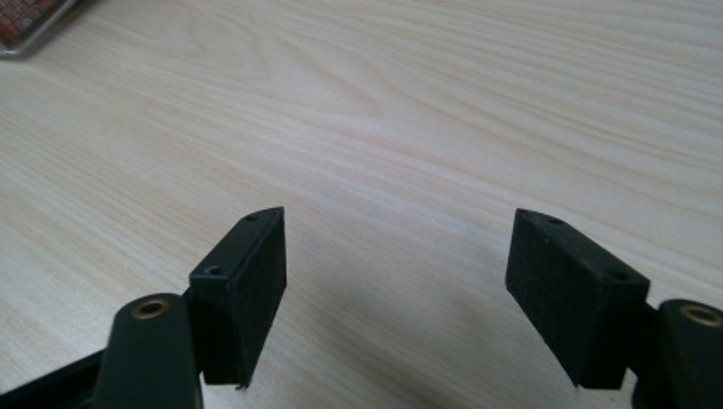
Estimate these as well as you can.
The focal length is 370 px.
Question: For my depth test, please say which of the point at (599,152) and the tray seen at (31,31) is the farther object.
A) the point at (599,152) B) the tray seen at (31,31)
Answer: B

Question: How far away does the point at (497,215) sit from the point where this was shot?
A) 0.26 meters B) 0.07 meters C) 0.14 meters D) 0.04 meters
Answer: C

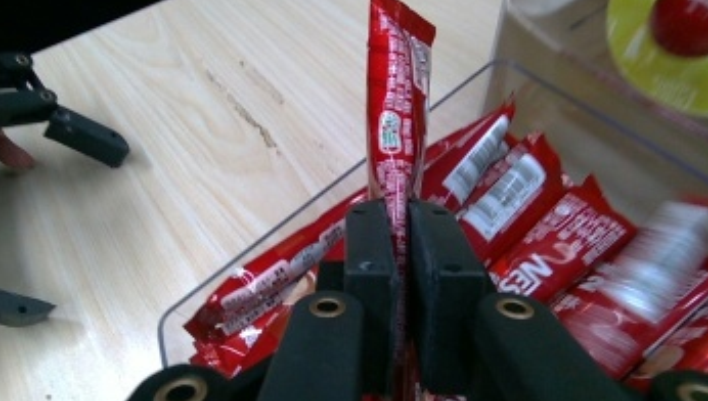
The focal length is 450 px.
Question: For my depth test, please say which of the yellow disc seen at (696,27) and the point at (140,134) is the farther object.
A) the yellow disc seen at (696,27) B) the point at (140,134)
Answer: B

Question: How far away does the point at (389,316) sit from the point where this was shot?
A) 0.07 meters B) 0.16 meters
Answer: A

